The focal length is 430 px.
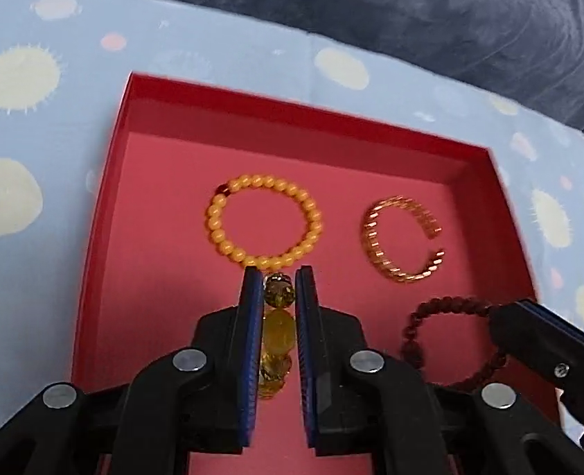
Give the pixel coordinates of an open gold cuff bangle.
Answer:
(402, 240)

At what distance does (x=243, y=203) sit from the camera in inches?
9.43

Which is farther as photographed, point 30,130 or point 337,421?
point 30,130

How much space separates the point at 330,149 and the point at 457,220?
112 mm

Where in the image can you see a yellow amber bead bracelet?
(278,334)

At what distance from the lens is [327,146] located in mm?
257

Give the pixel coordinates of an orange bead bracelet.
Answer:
[264, 220]

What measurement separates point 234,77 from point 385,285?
175 millimetres

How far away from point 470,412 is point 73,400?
7.3cm

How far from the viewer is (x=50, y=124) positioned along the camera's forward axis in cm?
21.7

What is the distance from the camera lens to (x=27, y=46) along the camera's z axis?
23.2cm

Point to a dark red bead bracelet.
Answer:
(444, 341)

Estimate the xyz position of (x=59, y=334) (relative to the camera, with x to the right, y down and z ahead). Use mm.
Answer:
(-107, 49, 176)

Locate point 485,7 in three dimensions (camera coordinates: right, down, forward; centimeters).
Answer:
(40.8, -45.5, 72.1)

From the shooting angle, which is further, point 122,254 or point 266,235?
point 266,235

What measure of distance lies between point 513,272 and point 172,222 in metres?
0.206

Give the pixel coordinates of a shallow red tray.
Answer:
(111, 216)

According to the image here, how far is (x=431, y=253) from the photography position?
0.895 ft

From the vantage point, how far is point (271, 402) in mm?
198

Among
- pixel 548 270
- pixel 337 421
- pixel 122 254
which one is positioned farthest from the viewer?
pixel 548 270

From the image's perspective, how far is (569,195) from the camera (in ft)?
1.238

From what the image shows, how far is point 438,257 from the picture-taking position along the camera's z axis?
0.879 ft
